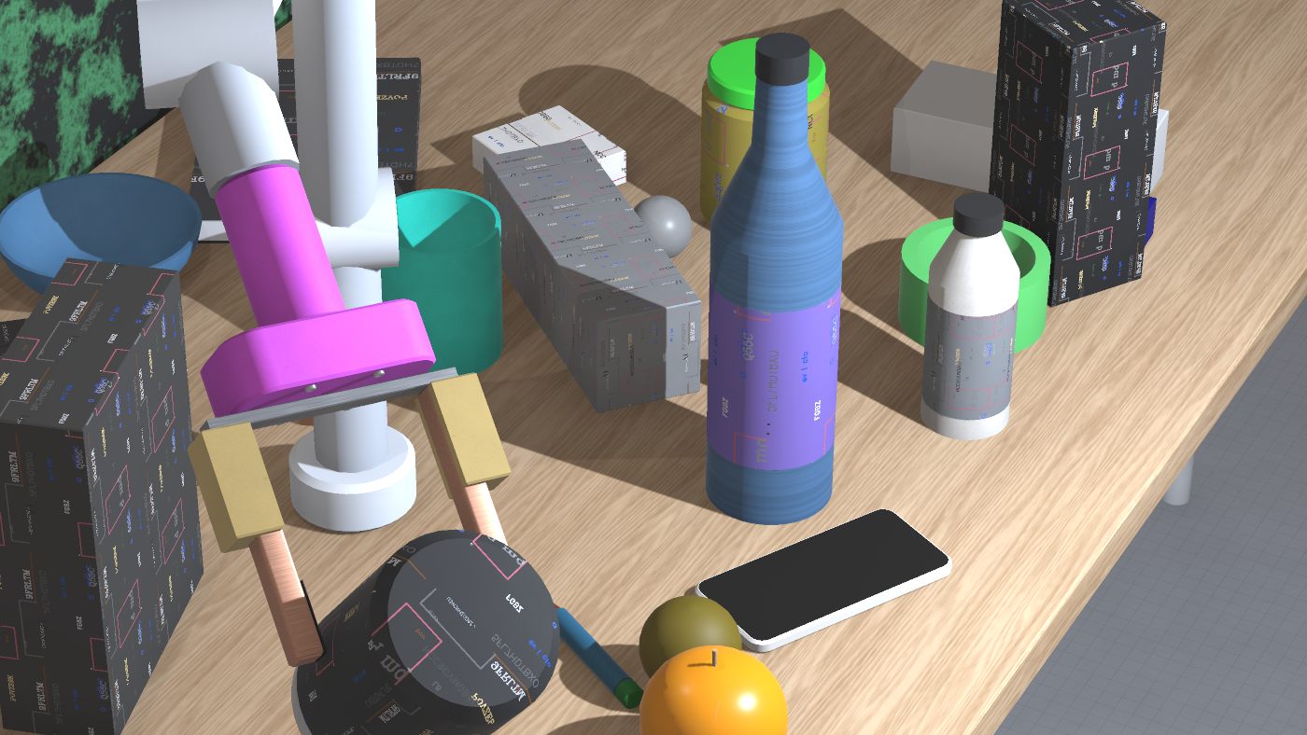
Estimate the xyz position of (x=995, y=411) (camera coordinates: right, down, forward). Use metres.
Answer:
(0.209, 0.027, 2.117)

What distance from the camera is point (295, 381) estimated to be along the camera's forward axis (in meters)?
1.527

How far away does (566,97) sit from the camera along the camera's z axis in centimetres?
247.2

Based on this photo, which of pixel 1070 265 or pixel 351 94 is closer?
pixel 351 94

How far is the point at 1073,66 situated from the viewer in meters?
2.147

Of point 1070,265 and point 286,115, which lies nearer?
point 1070,265

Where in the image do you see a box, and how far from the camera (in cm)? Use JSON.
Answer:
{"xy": [1078, 134], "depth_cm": 218.0}

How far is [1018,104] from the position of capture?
2213 millimetres

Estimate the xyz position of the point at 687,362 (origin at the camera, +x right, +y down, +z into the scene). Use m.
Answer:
(0.021, -0.003, 2.148)

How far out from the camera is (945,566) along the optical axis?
2003 mm

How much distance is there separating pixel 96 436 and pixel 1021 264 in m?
0.700

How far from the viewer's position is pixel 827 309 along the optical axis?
77.94 inches

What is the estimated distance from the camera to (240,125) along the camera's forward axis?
1.571 metres

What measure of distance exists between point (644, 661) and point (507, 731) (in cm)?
8.4

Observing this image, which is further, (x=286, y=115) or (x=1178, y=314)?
(x=286, y=115)

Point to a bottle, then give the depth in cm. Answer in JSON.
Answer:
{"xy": [774, 311], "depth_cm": 196.4}

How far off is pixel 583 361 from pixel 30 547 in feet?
1.475

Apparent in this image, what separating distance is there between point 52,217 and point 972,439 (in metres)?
0.631

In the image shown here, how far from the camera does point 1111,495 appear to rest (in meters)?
2.075
